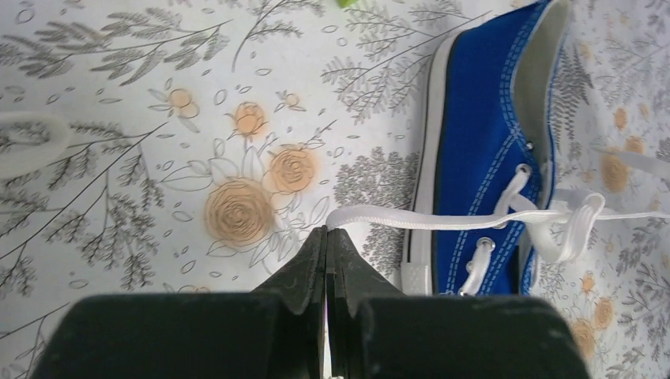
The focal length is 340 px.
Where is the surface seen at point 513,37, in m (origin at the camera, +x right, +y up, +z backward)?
(0.100, 0.088, -0.190)

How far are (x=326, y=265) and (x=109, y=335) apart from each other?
7.0cm

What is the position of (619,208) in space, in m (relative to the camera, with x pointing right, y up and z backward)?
(0.288, -0.015, -0.341)

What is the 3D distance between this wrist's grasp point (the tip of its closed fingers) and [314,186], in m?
0.071

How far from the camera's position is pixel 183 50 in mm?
188

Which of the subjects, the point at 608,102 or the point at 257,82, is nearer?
the point at 257,82

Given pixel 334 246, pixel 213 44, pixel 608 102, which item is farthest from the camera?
pixel 608 102

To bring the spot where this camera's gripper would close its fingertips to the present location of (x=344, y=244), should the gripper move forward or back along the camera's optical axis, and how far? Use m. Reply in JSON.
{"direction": "back", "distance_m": 0.032}

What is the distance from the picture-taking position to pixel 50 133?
16.2 centimetres

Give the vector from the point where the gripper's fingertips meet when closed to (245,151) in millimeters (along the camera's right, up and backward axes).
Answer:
(-51, 43, -50)

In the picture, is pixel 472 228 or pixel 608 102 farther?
pixel 608 102

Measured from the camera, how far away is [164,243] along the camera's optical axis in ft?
0.594

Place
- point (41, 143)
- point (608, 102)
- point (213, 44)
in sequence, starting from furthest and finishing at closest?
point (608, 102)
point (213, 44)
point (41, 143)

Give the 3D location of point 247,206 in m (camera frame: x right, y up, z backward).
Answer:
(-0.052, -0.008, -0.199)

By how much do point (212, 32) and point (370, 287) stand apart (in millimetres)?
180

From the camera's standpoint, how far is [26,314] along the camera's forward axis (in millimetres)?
158

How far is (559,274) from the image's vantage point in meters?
0.302

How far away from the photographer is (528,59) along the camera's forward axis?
7.76 inches

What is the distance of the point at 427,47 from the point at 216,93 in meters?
0.157

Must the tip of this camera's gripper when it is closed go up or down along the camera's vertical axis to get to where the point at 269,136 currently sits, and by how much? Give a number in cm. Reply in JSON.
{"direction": "up", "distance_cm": 5.3}

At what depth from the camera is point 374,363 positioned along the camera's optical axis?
0.030 meters

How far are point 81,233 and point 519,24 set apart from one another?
257mm

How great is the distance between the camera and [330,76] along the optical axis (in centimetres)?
22.2

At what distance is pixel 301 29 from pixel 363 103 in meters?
0.061

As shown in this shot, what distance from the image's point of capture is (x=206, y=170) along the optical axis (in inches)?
7.50

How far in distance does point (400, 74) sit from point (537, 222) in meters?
0.133
